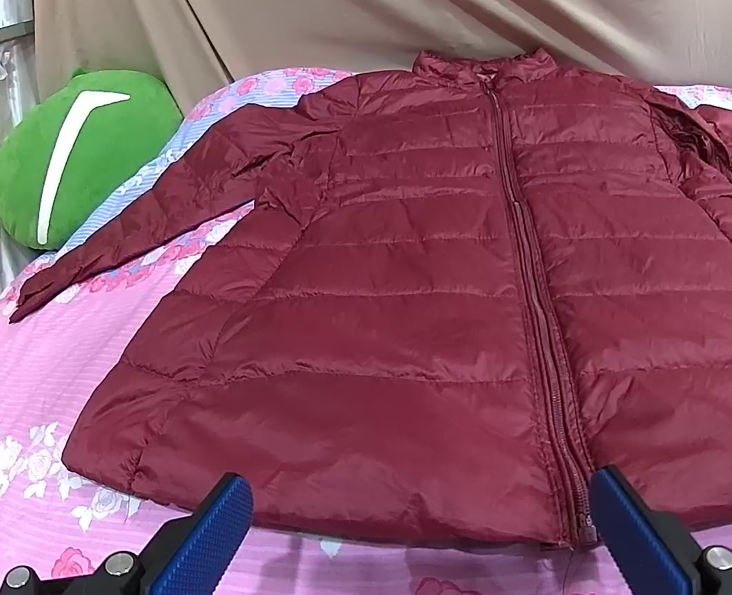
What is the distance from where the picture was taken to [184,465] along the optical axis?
0.184 m

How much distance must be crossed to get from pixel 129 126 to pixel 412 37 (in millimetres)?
464

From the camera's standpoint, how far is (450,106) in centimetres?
47.6

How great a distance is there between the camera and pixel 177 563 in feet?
0.224

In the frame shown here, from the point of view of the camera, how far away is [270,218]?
0.358 metres

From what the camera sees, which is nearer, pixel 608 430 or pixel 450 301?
pixel 608 430

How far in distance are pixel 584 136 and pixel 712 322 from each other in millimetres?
281

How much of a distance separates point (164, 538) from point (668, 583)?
0.107m

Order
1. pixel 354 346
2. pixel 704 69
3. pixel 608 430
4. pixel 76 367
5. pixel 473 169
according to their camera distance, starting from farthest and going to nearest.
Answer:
pixel 704 69, pixel 473 169, pixel 76 367, pixel 354 346, pixel 608 430

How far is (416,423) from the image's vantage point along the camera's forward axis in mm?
180

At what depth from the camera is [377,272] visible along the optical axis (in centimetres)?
27.8

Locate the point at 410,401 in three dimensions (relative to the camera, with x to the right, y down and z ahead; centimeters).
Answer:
(2.0, 4.8, 19.1)

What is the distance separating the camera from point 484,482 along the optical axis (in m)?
0.151

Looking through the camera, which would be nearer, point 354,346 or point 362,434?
point 362,434

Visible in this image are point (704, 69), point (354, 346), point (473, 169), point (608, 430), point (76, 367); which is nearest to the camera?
point (608, 430)

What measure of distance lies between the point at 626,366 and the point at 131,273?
0.441m

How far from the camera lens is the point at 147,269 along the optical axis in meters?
0.392

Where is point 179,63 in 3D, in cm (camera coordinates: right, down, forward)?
(-33.8, -42.1, 61.7)

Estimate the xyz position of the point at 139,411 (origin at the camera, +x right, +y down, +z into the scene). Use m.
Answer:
(-0.137, 0.062, 0.220)

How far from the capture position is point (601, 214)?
28.9 cm

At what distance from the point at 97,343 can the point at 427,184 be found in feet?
1.017

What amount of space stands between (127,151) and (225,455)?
597 millimetres
